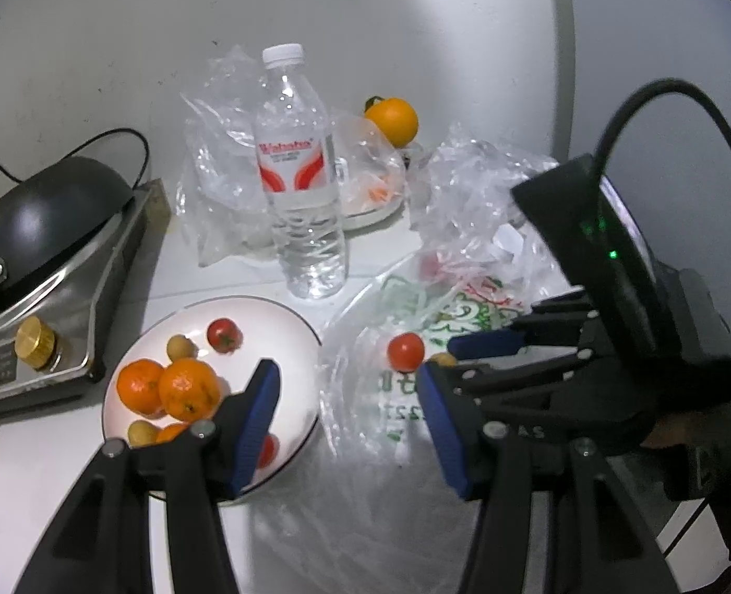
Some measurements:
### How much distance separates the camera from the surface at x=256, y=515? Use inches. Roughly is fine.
6 in.

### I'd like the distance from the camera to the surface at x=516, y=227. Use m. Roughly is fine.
0.28 m.

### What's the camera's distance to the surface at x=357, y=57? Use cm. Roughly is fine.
47 cm.

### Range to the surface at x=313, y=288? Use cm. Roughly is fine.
30 cm.

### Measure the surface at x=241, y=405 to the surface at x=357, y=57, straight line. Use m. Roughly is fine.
0.61 m.

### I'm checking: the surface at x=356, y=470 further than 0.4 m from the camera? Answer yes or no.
No.

